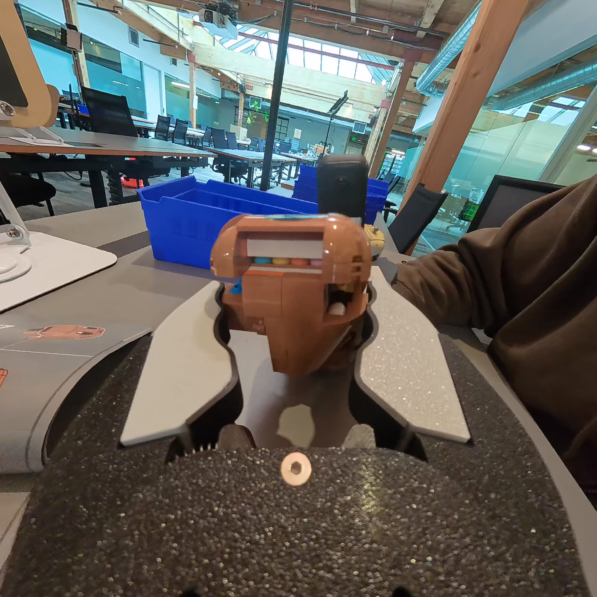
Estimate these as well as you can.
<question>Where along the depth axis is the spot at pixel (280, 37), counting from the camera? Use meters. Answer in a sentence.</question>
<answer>Seen from the camera, the spot at pixel (280, 37) lies at a depth of 1.242 m.</answer>
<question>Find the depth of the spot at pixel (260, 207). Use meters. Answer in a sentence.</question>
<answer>From where the picture was taken, the spot at pixel (260, 207) is about 0.525 m away.</answer>
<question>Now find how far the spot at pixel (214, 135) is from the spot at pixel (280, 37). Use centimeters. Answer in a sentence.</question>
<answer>The direct distance between the spot at pixel (280, 37) and the spot at pixel (214, 135) works out to 350.5 cm.</answer>
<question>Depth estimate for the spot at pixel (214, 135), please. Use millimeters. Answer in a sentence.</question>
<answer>The camera sees the spot at pixel (214, 135) at a depth of 4167 mm.</answer>
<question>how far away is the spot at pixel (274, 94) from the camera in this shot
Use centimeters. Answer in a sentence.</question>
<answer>The spot at pixel (274, 94) lies at roughly 134.9 cm from the camera.</answer>
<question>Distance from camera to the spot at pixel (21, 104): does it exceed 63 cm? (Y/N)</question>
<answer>N</answer>
